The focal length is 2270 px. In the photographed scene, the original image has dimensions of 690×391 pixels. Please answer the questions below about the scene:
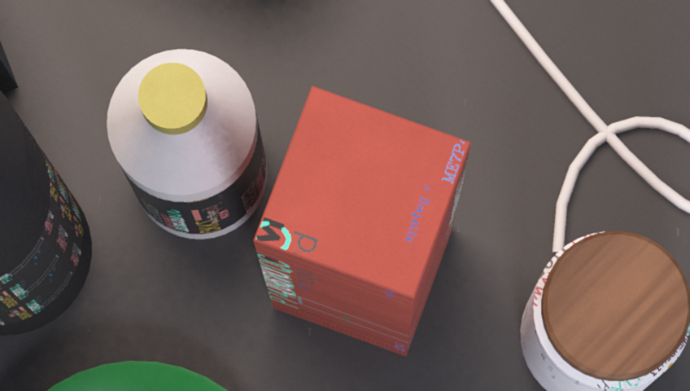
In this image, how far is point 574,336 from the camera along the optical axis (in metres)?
1.039

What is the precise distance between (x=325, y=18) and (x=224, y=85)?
6.28 inches

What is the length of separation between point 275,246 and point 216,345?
21.2cm

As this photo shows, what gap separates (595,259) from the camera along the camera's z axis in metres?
1.046

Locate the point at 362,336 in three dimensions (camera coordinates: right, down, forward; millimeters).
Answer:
(9, 70, 1139)

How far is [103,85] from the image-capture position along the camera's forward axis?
46.64 inches

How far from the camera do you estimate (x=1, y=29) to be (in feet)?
3.906

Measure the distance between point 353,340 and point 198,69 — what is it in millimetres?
191

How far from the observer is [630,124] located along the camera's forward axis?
1.172 m

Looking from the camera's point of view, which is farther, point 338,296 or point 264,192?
point 264,192

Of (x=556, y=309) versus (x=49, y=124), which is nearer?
(x=556, y=309)

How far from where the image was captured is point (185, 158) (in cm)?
103.2

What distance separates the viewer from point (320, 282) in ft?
3.306

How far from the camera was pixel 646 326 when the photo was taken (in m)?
1.040

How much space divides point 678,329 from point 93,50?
34.9 centimetres

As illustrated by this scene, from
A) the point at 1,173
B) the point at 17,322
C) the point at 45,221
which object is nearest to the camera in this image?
the point at 1,173

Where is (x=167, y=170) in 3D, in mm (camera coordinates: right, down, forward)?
(-81, -11, 1039)
